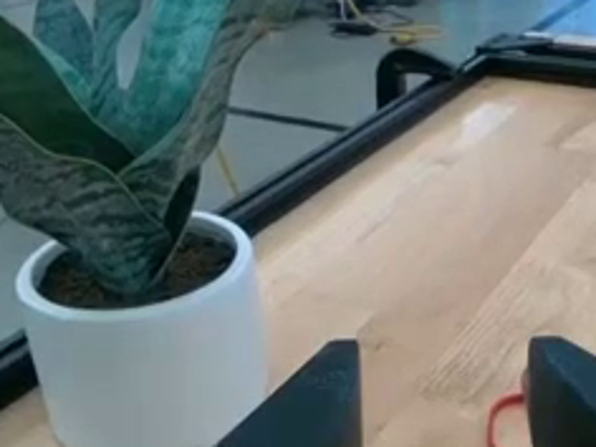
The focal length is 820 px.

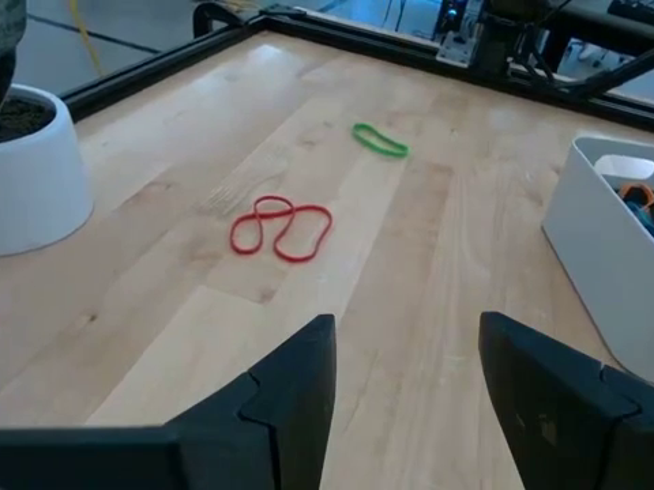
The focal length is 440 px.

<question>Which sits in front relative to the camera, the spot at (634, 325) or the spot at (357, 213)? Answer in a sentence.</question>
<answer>In the depth comparison of the spot at (634, 325) and the spot at (357, 213), the closer one is the spot at (634, 325).</answer>
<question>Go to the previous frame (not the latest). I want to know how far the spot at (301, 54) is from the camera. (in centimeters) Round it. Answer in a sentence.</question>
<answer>The range from the camera to the spot at (301, 54) is 384 centimetres.</answer>
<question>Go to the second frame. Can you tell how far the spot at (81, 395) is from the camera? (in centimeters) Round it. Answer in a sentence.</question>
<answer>Relative to the camera, the spot at (81, 395) sits at a depth of 23 centimetres.</answer>
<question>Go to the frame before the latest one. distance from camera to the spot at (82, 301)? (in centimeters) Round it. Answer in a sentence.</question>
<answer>Looking through the camera, the spot at (82, 301) is about 34 centimetres away.</answer>
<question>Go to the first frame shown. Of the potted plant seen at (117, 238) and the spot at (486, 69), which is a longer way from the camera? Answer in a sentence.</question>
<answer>As for the potted plant seen at (117, 238) and the spot at (486, 69), the farther away is the spot at (486, 69).</answer>
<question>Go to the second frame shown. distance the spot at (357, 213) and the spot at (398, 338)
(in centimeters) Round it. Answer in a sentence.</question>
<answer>The distance separating the spot at (357, 213) and the spot at (398, 338) is roughly 13 centimetres.</answer>
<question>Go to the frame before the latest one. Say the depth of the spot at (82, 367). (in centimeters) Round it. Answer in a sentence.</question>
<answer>From the lens, the spot at (82, 367) is about 32 centimetres away.</answer>
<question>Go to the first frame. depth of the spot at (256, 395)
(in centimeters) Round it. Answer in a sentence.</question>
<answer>From where the picture was taken, the spot at (256, 395) is about 36 centimetres away.</answer>
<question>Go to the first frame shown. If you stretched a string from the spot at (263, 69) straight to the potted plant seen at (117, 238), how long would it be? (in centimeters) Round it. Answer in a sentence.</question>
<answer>The direct distance between the spot at (263, 69) and the potted plant seen at (117, 238) works out to 343 centimetres.</answer>
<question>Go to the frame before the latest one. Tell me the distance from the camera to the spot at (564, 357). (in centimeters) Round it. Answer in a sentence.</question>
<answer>In camera coordinates, the spot at (564, 357) has a depth of 10 centimetres.</answer>
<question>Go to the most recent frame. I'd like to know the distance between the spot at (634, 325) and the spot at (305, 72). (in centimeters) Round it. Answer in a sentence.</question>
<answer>In the real scene, the spot at (634, 325) and the spot at (305, 72) are separated by 49 centimetres, point to point.</answer>
